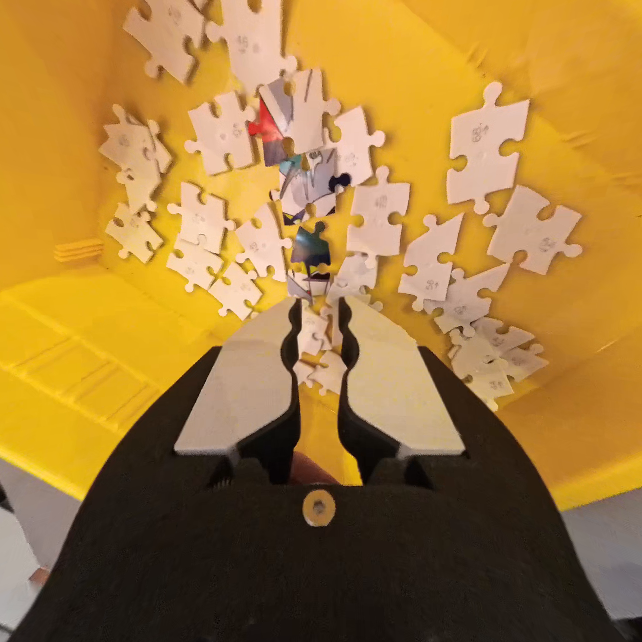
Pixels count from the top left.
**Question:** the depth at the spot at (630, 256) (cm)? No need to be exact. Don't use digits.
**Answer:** Eleven centimetres.

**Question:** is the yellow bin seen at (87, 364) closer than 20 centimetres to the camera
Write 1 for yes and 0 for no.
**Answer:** 1

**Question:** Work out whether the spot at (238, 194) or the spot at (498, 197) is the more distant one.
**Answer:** The spot at (238, 194).

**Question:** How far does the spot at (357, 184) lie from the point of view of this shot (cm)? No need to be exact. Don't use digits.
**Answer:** Twelve centimetres.

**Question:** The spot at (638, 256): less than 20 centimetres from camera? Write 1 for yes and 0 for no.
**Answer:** 1

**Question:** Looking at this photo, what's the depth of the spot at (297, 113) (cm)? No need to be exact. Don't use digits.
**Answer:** Eleven centimetres.

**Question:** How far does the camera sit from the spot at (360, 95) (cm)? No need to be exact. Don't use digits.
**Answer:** Eleven centimetres.

